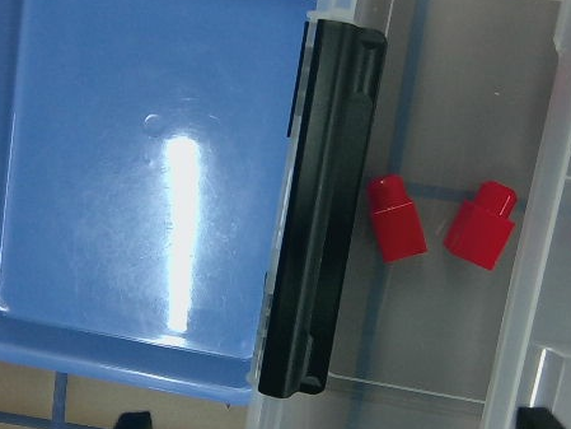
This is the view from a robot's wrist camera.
Input: I want to know how far point 251,225 is from the camera. Round it.
Output: 45 centimeters
Input: how far away is point 56,37 from the camera in this shot
Round it.
Output: 43 centimeters
Input: Point 132,386 — depth? Round it.
Output: 48 centimeters
Input: distance from camera to point 310,238? Round it.
Output: 27 centimeters
